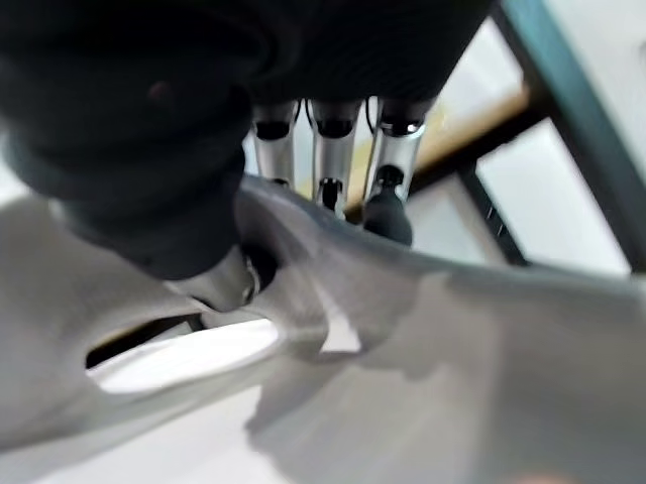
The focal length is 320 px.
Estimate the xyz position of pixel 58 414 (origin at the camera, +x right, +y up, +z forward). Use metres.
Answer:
(-0.087, -0.055, 0.111)

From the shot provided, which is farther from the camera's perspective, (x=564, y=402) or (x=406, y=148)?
(x=406, y=148)

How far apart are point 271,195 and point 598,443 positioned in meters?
0.10

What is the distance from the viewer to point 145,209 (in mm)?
61

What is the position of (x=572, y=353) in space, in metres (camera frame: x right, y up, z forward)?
(0.063, -0.023, 0.075)

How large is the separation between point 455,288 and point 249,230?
6.3 centimetres

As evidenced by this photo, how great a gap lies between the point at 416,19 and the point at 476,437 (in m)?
0.09

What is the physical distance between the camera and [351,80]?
0.232 ft

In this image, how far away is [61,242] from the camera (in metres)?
0.09

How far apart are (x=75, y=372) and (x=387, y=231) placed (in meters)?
0.12

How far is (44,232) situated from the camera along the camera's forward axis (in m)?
0.09

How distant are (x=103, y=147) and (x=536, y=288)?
0.10 metres

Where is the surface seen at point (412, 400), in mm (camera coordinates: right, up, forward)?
(30, -41, 91)

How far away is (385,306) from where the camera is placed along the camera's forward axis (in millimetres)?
95

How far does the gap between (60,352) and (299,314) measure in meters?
0.08

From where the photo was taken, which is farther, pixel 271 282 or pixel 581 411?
pixel 271 282

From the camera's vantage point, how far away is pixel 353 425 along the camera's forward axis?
3.68 inches

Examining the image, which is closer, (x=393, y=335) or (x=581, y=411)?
(x=581, y=411)

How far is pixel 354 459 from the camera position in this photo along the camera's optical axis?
87mm

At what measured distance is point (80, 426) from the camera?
0.373 ft

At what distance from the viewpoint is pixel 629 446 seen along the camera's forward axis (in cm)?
6.5
